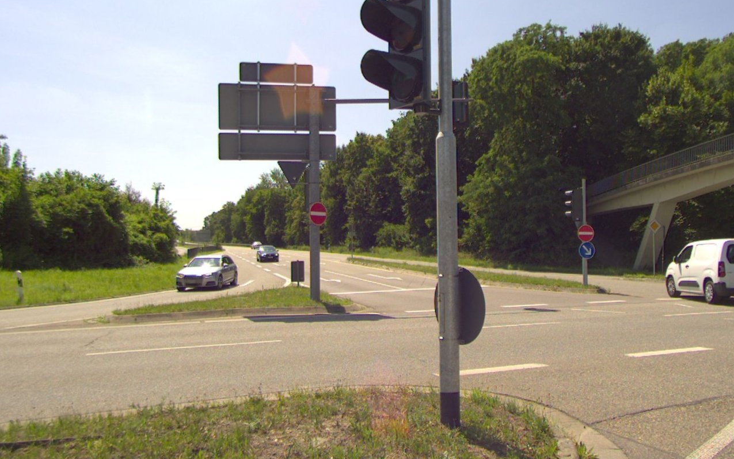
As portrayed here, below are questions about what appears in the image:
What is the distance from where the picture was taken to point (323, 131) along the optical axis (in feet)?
51.7

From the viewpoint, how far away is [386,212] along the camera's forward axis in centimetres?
7739

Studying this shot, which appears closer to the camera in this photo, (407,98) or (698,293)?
(407,98)

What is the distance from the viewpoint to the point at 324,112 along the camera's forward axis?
51.9ft

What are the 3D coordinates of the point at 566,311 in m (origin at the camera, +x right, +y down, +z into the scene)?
(4.62, 1.81, 13.16)

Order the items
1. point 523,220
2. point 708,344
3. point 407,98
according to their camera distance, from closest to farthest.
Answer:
point 407,98 → point 708,344 → point 523,220

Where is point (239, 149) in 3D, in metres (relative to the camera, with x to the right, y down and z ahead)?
(-3.43, -2.08, 15.23)

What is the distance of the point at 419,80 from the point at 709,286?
14919 millimetres

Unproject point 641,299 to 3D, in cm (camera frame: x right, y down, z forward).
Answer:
(779, 191, 1618)

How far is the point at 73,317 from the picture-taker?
12.9 metres

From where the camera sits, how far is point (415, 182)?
6040 cm

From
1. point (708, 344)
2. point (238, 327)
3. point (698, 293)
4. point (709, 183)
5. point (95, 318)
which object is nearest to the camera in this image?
point (708, 344)

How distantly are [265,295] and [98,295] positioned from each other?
8017mm

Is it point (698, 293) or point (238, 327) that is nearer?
point (238, 327)

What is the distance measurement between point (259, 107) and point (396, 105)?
463 inches

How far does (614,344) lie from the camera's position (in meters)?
8.19

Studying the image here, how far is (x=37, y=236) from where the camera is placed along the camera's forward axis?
28673mm

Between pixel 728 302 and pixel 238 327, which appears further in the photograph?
pixel 728 302

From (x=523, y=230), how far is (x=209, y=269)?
25864mm

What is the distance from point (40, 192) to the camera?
102ft

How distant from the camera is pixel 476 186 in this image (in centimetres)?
4435

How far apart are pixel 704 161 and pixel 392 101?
32.2 metres

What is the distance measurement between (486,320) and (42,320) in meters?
9.56
